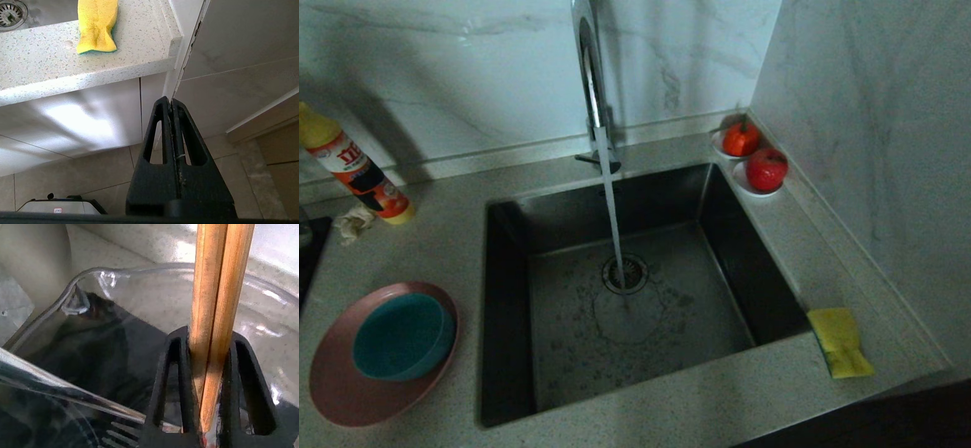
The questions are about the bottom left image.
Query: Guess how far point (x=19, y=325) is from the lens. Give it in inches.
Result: 7.7 in
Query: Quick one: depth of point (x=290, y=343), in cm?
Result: 22.6 cm
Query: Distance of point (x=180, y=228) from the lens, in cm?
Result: 25.6 cm
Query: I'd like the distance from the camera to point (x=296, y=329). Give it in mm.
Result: 227 mm
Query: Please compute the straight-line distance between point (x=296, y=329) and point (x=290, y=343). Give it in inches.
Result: 0.5 in
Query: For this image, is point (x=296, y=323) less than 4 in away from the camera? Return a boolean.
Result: false
